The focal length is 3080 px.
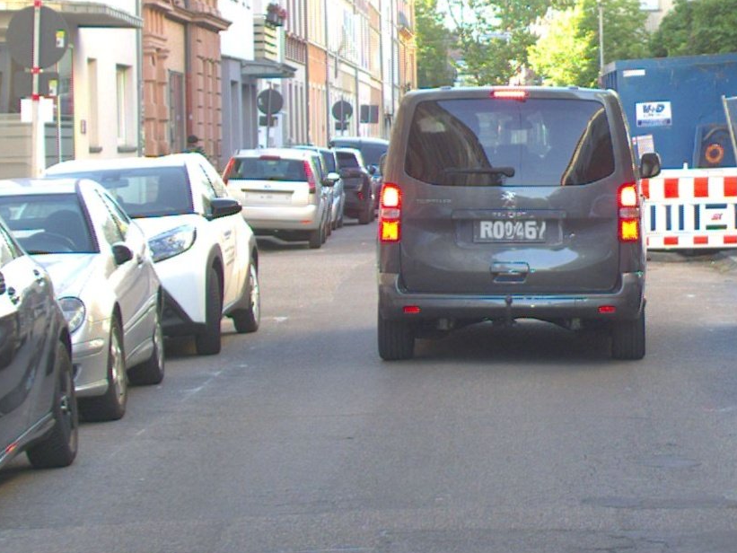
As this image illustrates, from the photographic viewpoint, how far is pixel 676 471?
1446 cm

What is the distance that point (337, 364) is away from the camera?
837 inches

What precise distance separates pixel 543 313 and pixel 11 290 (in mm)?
7582

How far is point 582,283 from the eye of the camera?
20.3 m

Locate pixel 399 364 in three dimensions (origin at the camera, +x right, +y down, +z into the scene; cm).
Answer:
(21, 59, 2106)

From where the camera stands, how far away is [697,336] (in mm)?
23756

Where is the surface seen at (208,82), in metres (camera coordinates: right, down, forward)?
(-3.20, -3.88, 61.99)

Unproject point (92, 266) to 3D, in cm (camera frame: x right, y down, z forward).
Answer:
(-160, -6, 1806)

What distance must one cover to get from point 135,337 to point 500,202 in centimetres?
371

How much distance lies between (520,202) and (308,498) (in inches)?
282

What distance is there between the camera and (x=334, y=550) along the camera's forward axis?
38.5 ft

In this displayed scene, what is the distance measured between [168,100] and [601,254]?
34714 mm

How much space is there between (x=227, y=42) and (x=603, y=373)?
141 ft

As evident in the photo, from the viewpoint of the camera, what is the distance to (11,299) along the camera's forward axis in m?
13.0

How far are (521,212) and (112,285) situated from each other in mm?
3627

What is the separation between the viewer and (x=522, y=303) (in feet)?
66.6

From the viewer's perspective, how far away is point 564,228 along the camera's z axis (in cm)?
2025

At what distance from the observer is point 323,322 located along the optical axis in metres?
26.6
